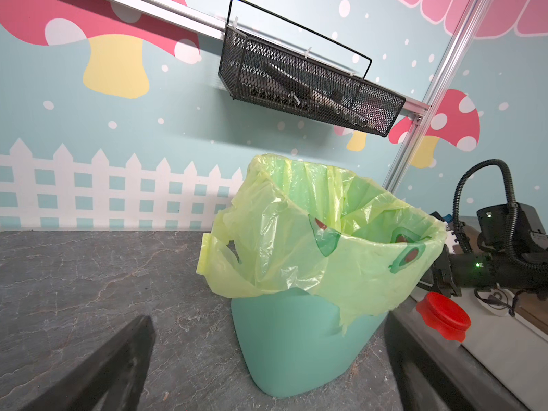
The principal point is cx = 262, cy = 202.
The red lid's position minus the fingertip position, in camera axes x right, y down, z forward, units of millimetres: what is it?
(276, 121, 259)
